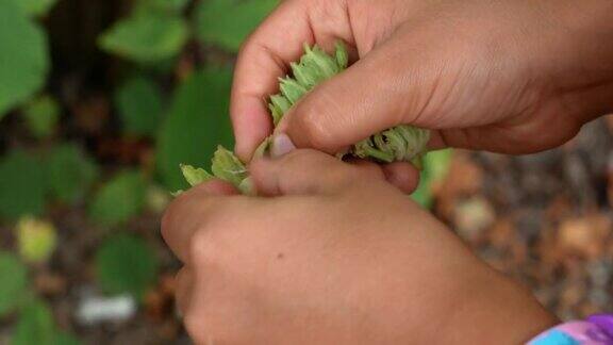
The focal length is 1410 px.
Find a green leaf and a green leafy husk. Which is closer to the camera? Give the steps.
Green leaf: pixel (195, 125), depth ~ 68.7 cm
Green leafy husk: pixel (287, 98), depth ~ 53.2 cm
Comparison: 53.2 < 68.7
Closer to the camera: green leafy husk
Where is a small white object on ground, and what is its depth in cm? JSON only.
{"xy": [105, 309], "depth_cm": 77.3}
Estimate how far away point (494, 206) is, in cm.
82.3
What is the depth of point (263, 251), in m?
0.458
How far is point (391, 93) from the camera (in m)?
0.499
